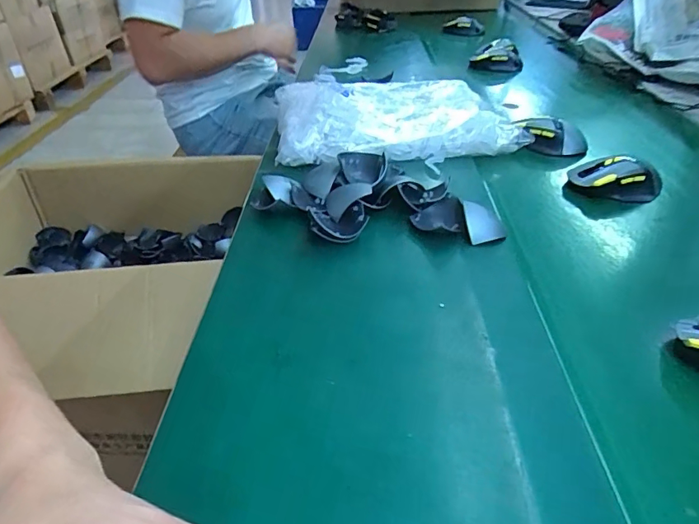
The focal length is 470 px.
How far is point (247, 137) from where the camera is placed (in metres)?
1.151

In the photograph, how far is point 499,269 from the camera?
18.43 inches

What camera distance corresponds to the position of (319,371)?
0.376 meters

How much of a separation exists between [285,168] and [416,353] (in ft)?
1.102

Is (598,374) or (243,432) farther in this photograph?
(598,374)

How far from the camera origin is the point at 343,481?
306 millimetres

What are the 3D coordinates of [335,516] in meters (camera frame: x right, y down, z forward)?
(-0.009, 0.153, 0.287)

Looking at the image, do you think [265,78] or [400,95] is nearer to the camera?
[400,95]

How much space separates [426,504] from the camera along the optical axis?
0.292 m

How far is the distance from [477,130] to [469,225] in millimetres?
220

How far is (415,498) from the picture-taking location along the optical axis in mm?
295

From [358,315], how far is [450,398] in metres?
0.111

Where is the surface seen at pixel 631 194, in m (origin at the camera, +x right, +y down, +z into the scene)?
(0.343, -0.083, 0.584)

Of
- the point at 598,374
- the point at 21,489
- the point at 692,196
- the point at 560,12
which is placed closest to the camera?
the point at 21,489

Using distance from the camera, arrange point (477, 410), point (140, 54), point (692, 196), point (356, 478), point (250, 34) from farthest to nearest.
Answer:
point (250, 34) > point (140, 54) > point (692, 196) > point (477, 410) > point (356, 478)

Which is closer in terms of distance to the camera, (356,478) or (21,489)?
(21,489)

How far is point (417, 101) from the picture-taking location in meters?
0.738

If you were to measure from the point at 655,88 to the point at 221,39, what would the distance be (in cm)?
97.0

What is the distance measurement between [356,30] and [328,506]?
4.821 ft

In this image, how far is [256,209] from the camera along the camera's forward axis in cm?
54.7

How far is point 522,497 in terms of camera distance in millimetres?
294

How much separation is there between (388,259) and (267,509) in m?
0.266

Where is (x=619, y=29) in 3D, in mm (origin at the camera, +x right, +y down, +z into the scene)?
(572, -494, 1012)
